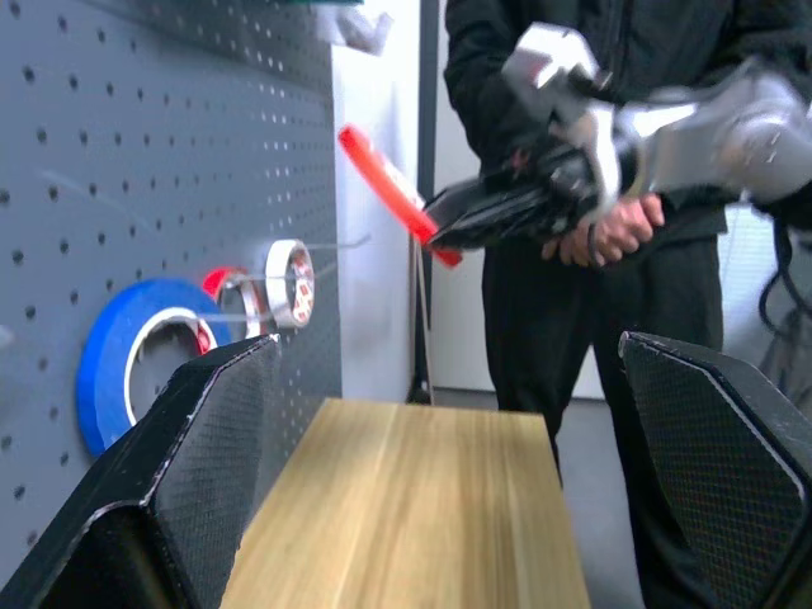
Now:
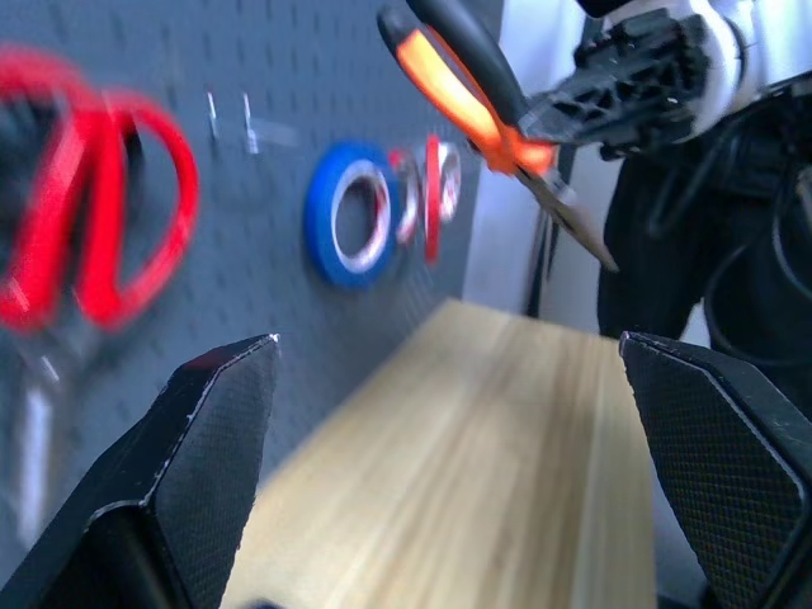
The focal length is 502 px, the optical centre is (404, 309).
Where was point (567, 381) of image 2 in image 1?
[476, 477]
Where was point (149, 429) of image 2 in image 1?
on the gripper
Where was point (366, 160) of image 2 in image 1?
[173, 297]
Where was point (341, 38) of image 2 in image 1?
[100, 155]
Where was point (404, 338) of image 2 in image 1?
[281, 469]
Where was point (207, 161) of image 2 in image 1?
out of view
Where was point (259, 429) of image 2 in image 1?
on the gripper
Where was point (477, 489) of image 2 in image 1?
out of view
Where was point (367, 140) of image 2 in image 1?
[171, 271]
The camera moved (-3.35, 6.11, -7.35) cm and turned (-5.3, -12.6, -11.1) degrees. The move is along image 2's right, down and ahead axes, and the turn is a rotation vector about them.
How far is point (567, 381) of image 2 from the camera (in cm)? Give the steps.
Same point in image 1: (476, 477)
Lens distortion: small
Without the rotation = (476, 477) rotated by (5.3, 12.6, 11.1) degrees = (559, 456)
Disparity in y = 456 - 381 = 75 px
Pixels from centre = 456 - 309 = 147 px
Depth = (focal length * move down - pixels from centre * move ahead) / disparity = (502 * 6.11 - 147 * (-7.35)) / 75 = (3067.22 - (-1080.45)) / 75 = 4147.67 / 75 = 55.3 cm
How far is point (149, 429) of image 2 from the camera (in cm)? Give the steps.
Same point in image 1: it moves with the camera, so can't triangulate
Depth: about 6.7 cm
